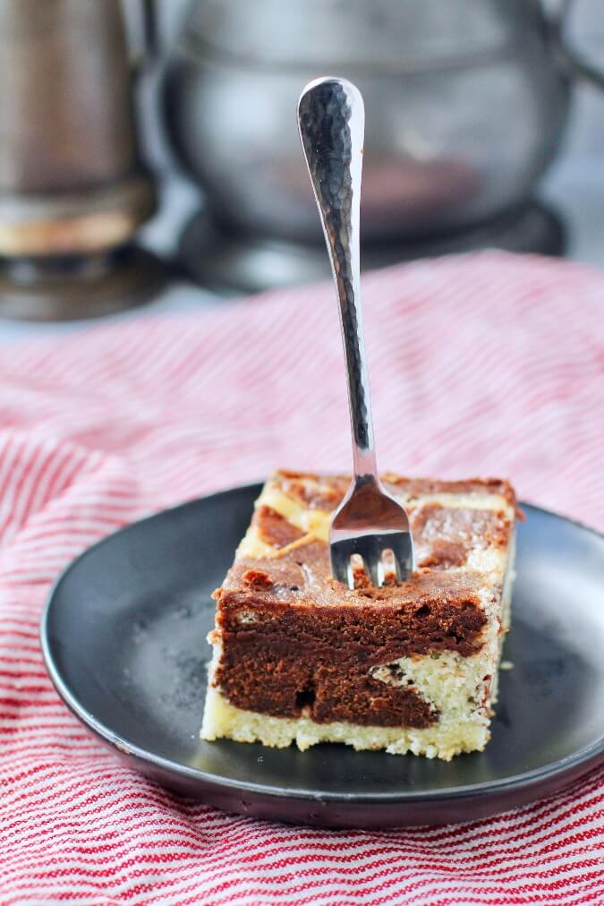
1. Hey, how wide's the cake slice at x=364, y=628?
7.4cm, roughly.
